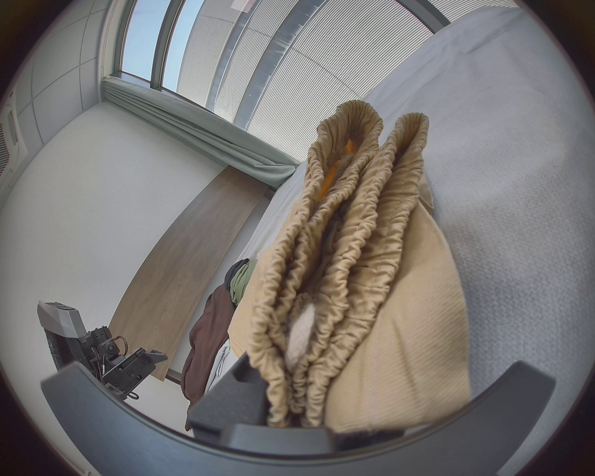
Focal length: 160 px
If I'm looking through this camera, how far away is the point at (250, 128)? 100.7cm
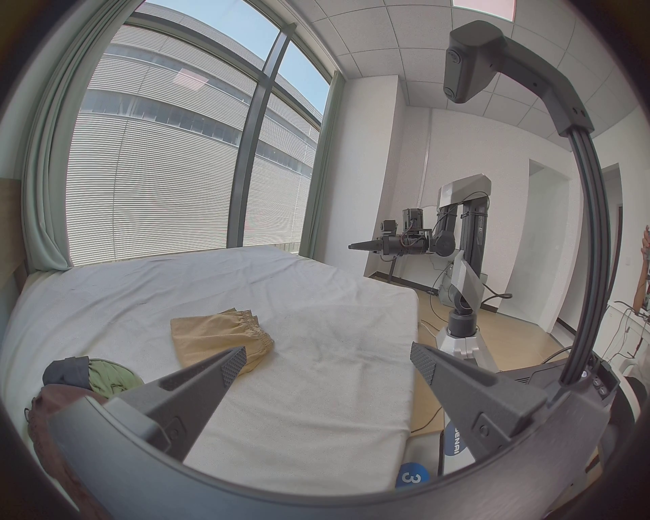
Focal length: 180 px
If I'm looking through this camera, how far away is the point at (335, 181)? 212.5cm
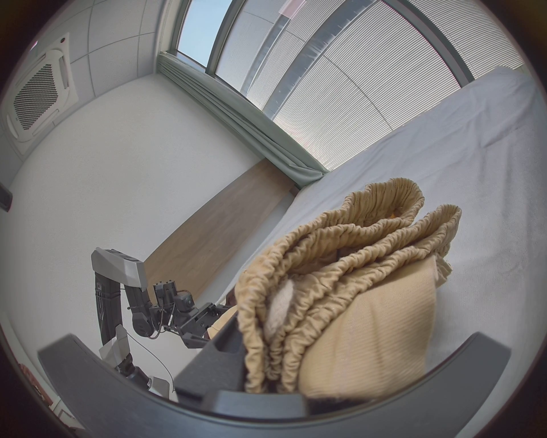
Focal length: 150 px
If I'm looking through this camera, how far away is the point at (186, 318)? 24.9cm
